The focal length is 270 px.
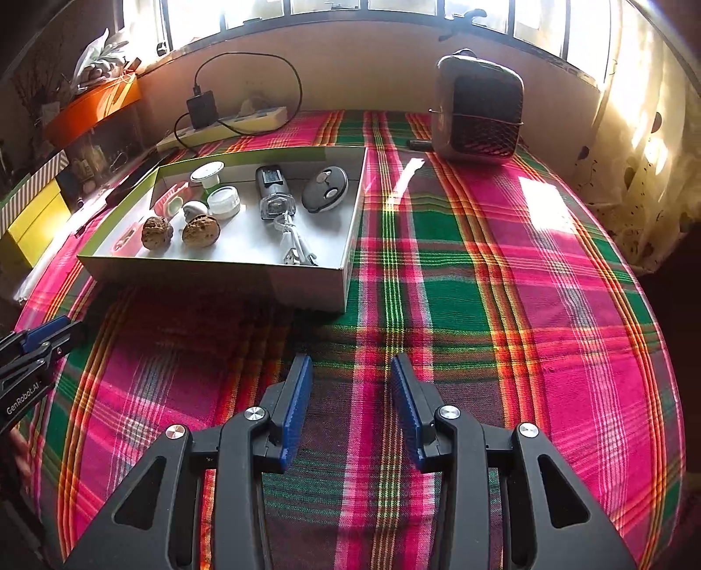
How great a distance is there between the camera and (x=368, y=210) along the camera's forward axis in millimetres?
207

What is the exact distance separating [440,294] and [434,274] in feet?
0.052

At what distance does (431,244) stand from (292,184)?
13.7 centimetres

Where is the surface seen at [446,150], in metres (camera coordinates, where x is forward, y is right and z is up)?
(0.259, 0.111, 0.163)

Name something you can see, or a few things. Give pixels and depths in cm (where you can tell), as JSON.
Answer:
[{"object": "heater", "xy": [480, 113], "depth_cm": 21.6}, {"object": "cable", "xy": [294, 245]}]

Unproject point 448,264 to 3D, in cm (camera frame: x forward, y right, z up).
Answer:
(16.8, 6.6, 2.0)

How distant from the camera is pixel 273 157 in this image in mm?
221

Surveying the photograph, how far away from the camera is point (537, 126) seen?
38.3cm

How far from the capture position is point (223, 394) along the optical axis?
0.119 meters

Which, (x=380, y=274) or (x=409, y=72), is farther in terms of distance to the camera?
(x=409, y=72)

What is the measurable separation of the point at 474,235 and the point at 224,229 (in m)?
0.198

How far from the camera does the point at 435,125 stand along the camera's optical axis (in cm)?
25.3

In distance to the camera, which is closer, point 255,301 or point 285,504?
point 285,504

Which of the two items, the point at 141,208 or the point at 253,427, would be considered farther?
the point at 141,208

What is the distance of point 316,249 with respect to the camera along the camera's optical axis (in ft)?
0.585

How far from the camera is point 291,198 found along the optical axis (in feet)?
0.622

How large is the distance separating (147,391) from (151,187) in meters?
0.234

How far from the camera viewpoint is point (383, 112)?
0.424 metres
